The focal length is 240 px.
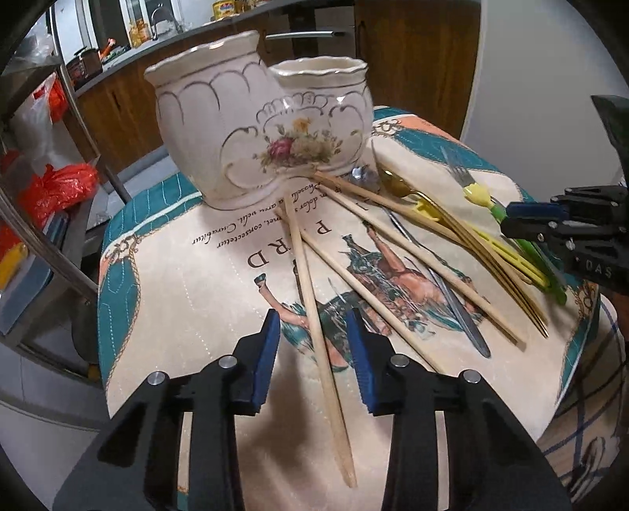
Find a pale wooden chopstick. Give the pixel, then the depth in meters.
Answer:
(315,315), 0.130 meters

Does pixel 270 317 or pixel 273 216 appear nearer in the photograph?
pixel 270 317

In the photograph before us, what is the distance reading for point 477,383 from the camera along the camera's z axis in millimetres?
57

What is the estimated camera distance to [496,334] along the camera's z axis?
0.113 m

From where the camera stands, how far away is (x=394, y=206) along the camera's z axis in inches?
6.80

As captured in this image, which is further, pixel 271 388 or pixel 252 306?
pixel 252 306

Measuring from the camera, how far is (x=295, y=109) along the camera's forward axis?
0.145 metres

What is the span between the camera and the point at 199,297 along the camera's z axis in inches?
5.71

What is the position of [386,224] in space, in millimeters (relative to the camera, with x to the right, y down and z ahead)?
(54, -25, 169)

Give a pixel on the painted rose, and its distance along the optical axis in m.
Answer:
(282,151), 0.166 m

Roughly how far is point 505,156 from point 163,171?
5.259 ft

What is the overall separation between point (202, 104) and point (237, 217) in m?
0.094

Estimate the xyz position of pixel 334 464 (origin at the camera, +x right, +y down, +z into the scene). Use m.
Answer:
(0.011, 0.100, 0.086)

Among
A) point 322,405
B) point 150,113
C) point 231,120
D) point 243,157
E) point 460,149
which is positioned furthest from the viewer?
point 150,113

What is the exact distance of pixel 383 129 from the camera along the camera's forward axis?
10.06 inches

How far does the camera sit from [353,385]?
110mm

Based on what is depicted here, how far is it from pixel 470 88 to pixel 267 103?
50.2 cm

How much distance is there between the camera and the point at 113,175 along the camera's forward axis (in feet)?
1.964

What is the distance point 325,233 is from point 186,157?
0.370ft
